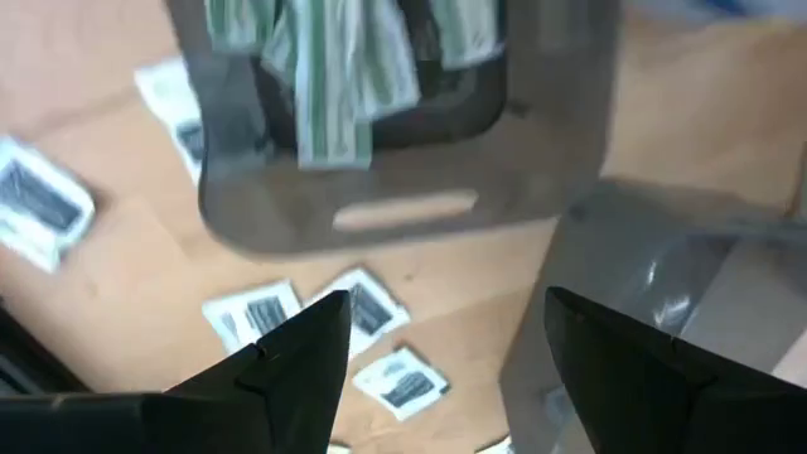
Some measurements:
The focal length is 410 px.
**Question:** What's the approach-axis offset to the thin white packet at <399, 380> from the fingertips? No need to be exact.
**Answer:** Estimated 0.14 m.

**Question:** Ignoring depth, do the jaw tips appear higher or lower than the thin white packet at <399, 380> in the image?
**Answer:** The jaw tips are higher in the image.

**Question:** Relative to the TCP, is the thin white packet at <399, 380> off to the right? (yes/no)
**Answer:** no

